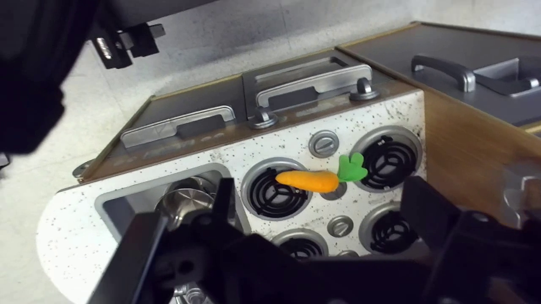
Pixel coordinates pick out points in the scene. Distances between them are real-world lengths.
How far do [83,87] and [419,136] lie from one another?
1.055m

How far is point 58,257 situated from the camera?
2.041 ft

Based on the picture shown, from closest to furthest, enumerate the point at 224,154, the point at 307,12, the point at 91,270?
the point at 224,154
the point at 91,270
the point at 307,12

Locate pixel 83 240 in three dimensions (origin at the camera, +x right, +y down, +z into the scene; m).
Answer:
(-0.365, 0.172, 0.607)

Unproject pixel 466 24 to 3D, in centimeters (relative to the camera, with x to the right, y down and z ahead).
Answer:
(66.2, -43.1, 104.7)

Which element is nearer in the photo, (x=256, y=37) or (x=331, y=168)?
(x=331, y=168)

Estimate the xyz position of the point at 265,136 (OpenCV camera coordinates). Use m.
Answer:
(-0.008, -0.028, 0.534)

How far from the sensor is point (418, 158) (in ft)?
1.832

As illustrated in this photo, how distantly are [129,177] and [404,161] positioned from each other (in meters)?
0.495

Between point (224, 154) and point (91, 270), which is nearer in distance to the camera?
point (224, 154)

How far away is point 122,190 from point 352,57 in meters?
0.648

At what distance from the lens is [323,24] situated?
3.351ft

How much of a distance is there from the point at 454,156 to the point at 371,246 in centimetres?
26.5

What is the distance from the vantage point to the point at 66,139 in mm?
1138

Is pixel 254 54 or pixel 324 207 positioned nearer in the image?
pixel 324 207

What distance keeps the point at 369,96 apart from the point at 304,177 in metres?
0.179

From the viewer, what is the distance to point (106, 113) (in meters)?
1.105

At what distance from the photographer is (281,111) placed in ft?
2.004

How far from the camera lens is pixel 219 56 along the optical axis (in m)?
1.042

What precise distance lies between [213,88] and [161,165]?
0.462 metres

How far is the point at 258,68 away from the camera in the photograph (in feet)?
3.346

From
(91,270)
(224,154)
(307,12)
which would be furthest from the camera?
(307,12)

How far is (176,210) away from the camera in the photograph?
2.022 ft
